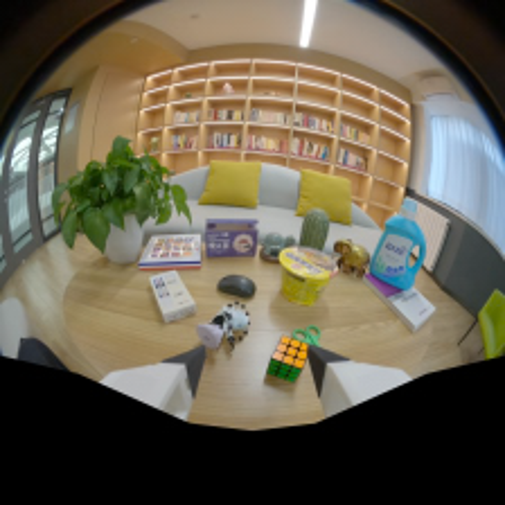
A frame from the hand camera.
1. Reading the scene left to right like a line of text, which comes first, the cow toy or the blue bottle at (397,251)?
The cow toy.
2. Would a gripper moving from the scissors to the book need to go rightward in the frame?
No.
3. Measuring distance in pixels from the image's bottom edge, which of the scissors or the blue bottle at (397,251) is closer?
The scissors.
4. Turn the photo upside down with a half-turn. Is the colour cube at (287,359) then to the right or left of the potted plant?
Left.
5. If the camera fired its flash, would the black mouse catch less of that light than the colour cube at (287,359)?
Yes.
6. Which half of the photo should I crop off to remove the part of the white box at (172,296), left or right?
Left.
